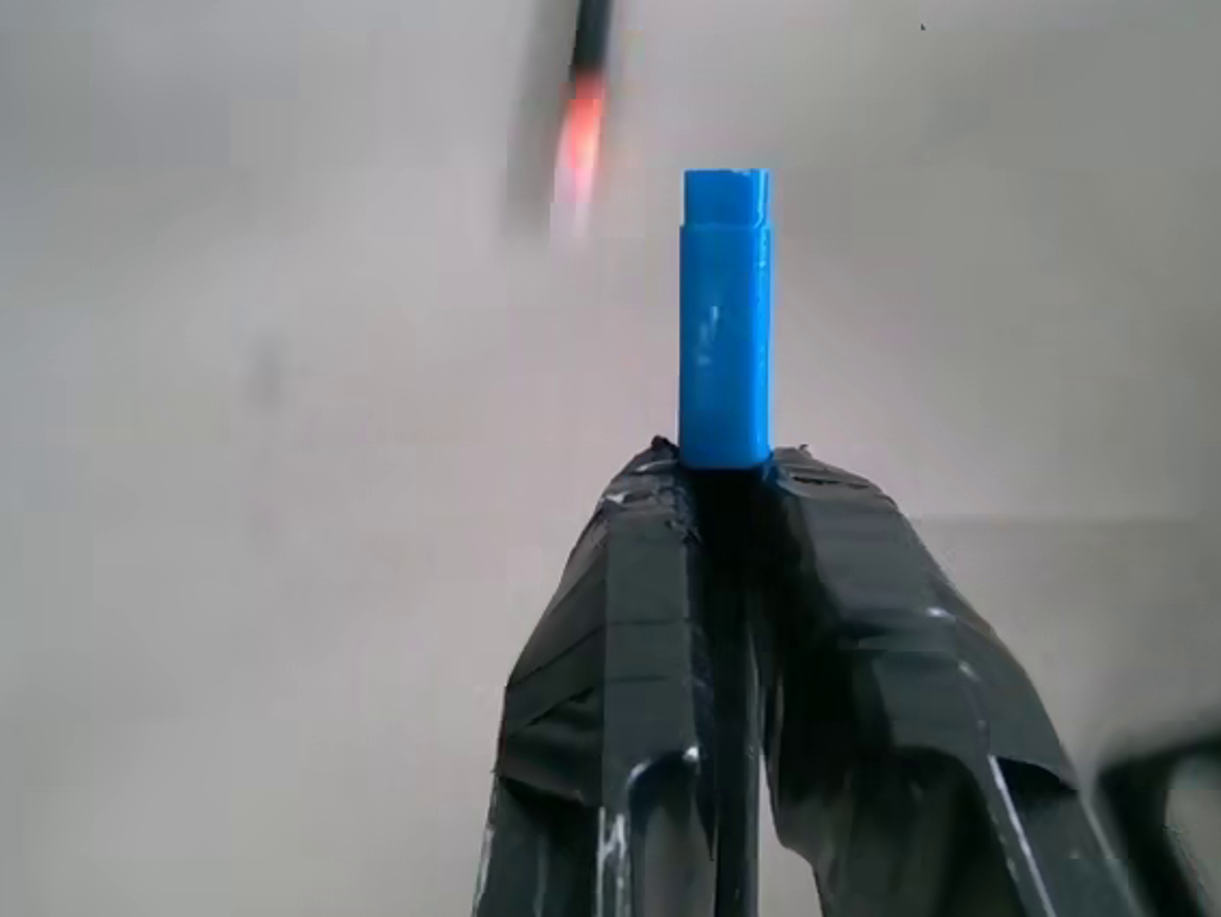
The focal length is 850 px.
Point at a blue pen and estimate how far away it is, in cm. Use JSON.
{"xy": [725, 311], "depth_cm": 9.1}
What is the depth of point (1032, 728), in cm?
6.1
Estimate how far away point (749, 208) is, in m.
0.091
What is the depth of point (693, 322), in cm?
9.2
